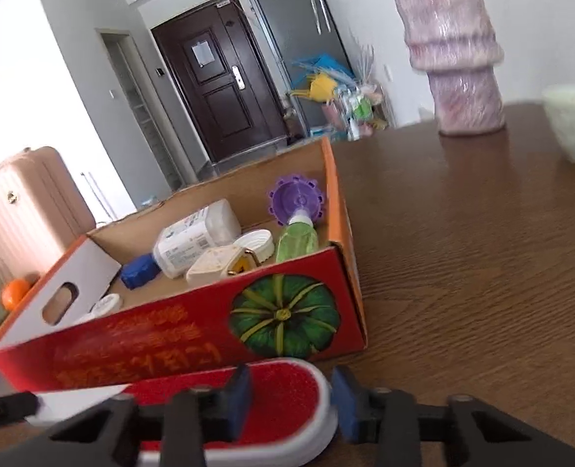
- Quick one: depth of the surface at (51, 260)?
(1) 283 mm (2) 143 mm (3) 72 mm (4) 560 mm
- 4
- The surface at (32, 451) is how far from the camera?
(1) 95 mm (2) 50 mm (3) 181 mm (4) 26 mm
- 2
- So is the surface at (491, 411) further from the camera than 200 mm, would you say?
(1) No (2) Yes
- 1
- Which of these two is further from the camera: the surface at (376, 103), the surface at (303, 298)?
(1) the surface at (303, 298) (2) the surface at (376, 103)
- 2
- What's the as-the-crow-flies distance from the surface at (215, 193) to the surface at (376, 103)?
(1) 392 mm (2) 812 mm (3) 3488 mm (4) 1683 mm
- 4
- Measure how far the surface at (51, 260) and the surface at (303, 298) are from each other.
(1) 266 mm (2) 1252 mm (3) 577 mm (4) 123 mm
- 3
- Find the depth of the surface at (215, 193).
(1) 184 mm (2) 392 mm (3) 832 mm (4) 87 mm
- 2
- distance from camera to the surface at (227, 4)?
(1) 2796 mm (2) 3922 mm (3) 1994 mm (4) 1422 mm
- 2
